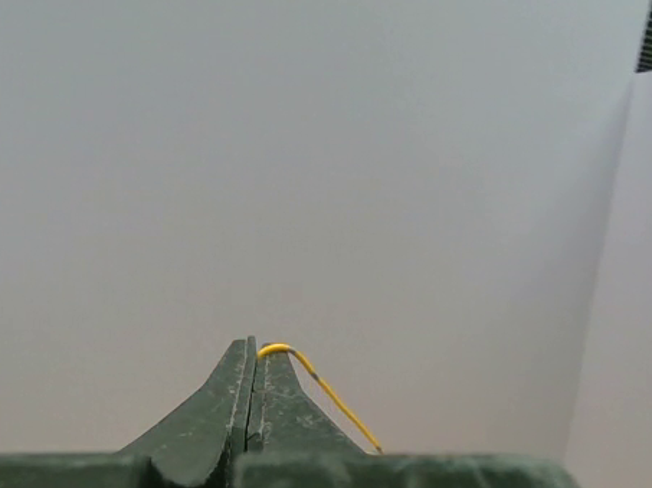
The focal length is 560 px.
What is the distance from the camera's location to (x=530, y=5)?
907 millimetres

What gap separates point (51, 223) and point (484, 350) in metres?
0.72

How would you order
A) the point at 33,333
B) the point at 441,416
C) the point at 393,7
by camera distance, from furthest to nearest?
the point at 441,416 > the point at 393,7 > the point at 33,333

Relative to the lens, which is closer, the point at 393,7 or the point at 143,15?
the point at 143,15

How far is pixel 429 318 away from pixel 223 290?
13.86 inches

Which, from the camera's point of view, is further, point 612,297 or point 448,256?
point 612,297

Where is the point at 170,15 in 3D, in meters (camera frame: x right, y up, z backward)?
(-0.193, 0.281, -0.703)

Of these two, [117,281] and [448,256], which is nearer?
[117,281]

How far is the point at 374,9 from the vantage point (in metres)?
0.81

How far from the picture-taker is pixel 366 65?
81.7 centimetres

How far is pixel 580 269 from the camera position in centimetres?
104.3

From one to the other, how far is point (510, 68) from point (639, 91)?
26.1cm

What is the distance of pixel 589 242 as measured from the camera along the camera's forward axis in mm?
1039

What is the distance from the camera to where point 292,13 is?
2.508ft

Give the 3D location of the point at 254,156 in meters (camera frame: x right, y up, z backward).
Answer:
(-0.099, 0.118, -0.772)

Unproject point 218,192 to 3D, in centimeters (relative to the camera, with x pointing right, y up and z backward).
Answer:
(-14.6, 6.9, -75.9)

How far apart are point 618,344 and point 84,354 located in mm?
894

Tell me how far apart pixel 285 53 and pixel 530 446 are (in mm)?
838

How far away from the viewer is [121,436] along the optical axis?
2.474ft

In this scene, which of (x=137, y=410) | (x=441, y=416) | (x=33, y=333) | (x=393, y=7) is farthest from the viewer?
(x=441, y=416)

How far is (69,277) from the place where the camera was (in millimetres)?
697

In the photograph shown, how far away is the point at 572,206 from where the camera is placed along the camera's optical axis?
1009 mm

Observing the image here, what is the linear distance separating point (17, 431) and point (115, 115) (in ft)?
1.42
